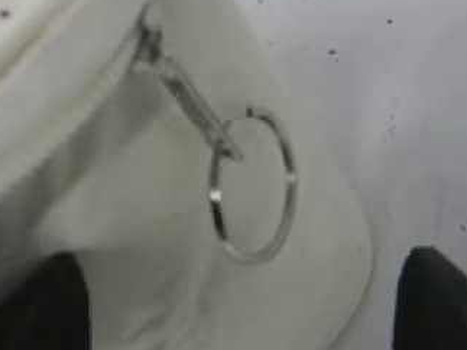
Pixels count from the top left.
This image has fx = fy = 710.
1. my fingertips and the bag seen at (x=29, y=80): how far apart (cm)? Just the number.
5.4
